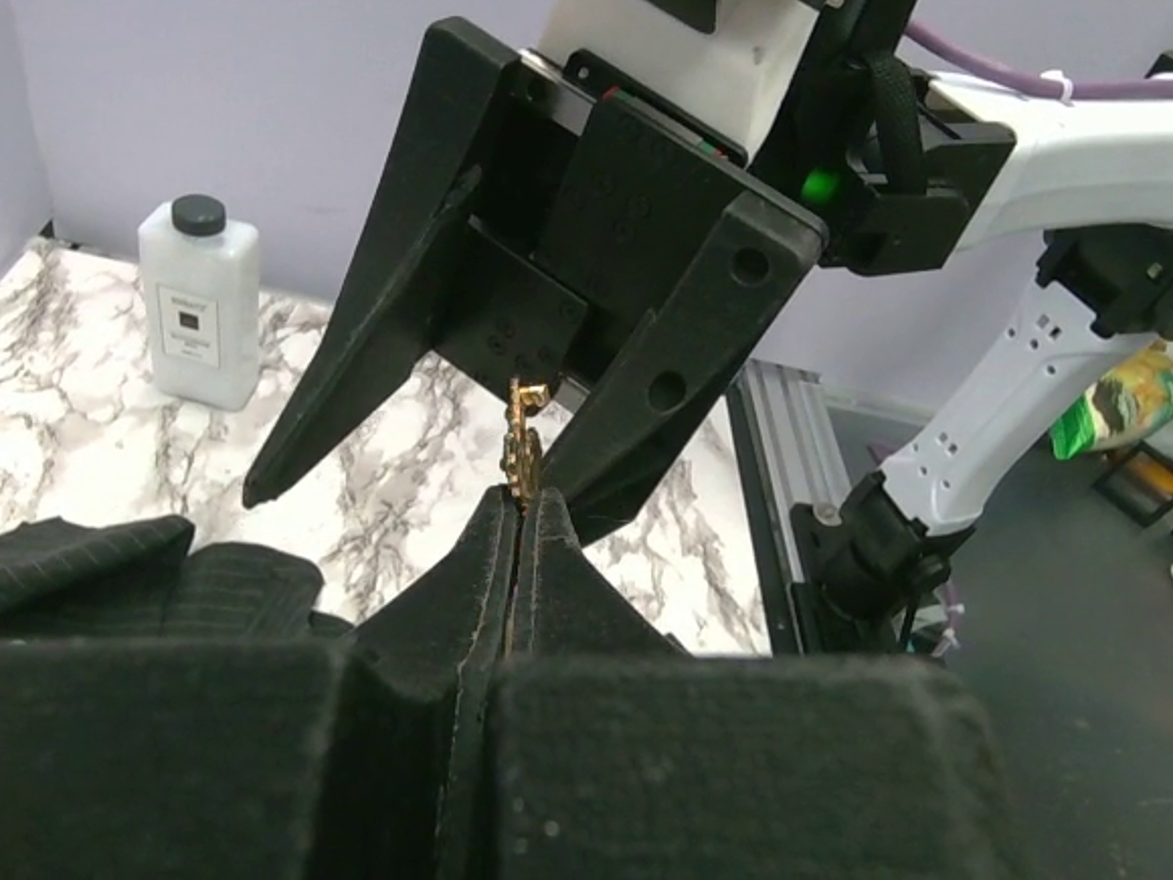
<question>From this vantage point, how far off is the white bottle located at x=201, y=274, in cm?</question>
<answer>56.8 centimetres.</answer>
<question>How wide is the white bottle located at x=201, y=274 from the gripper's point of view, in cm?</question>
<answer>7.9 centimetres.</answer>
